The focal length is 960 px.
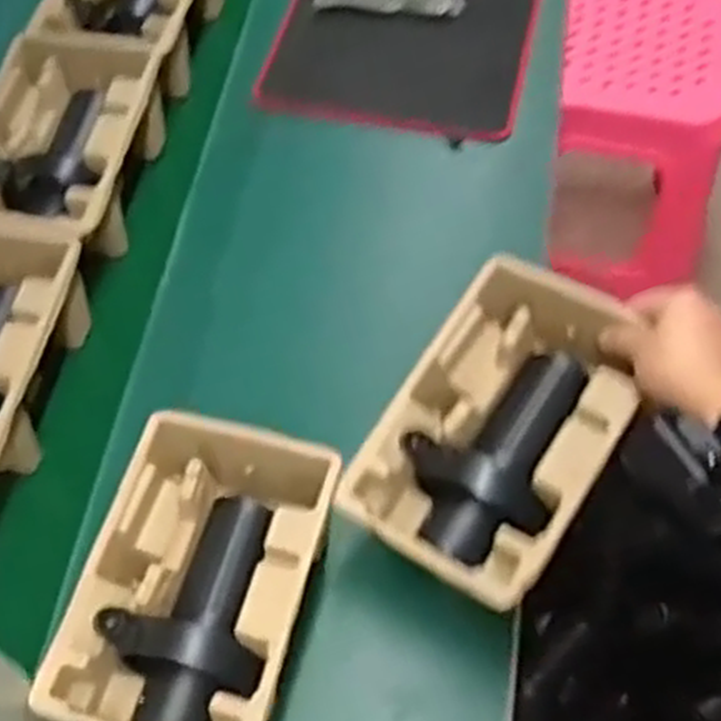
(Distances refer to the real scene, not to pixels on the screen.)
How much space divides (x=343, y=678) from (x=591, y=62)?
1.041m

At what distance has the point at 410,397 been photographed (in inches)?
27.06

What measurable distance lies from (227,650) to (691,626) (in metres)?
0.771

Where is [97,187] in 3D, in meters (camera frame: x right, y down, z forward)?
(-0.222, -0.146, 0.800)

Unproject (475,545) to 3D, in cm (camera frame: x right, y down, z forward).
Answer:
(7.7, 12.5, 64.5)

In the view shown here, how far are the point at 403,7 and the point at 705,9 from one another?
0.589 m

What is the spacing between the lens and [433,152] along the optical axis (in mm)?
963

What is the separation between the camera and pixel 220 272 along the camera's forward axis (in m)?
0.903

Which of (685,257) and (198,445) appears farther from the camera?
(685,257)

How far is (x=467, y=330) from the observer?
70.3cm

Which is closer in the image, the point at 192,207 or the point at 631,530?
the point at 192,207

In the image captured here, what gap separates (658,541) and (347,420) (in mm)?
486

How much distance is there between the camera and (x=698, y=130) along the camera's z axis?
1.313m

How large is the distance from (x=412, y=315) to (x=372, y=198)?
123 millimetres

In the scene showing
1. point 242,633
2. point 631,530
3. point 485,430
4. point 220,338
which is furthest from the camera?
point 631,530

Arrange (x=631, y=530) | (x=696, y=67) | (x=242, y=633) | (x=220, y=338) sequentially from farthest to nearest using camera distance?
(x=696, y=67) → (x=631, y=530) → (x=220, y=338) → (x=242, y=633)

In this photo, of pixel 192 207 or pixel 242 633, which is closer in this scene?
pixel 242 633

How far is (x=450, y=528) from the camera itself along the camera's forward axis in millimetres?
654

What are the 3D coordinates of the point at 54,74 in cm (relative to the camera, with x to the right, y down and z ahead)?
(-28.1, -26.2, 87.2)

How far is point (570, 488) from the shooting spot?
24.91 inches

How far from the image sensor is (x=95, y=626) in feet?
1.991

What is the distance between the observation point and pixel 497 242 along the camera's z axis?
0.978 m

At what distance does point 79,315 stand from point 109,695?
348 millimetres
